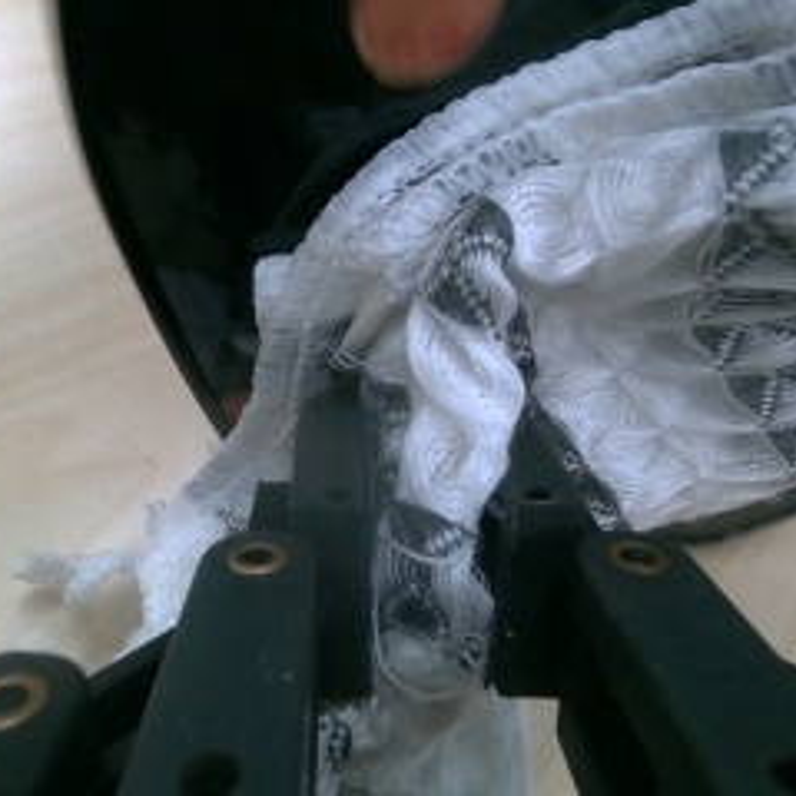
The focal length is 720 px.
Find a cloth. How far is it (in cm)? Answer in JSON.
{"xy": [635, 257], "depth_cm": 8.2}
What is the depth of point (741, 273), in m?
0.081
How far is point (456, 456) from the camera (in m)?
0.083
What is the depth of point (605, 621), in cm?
6.3
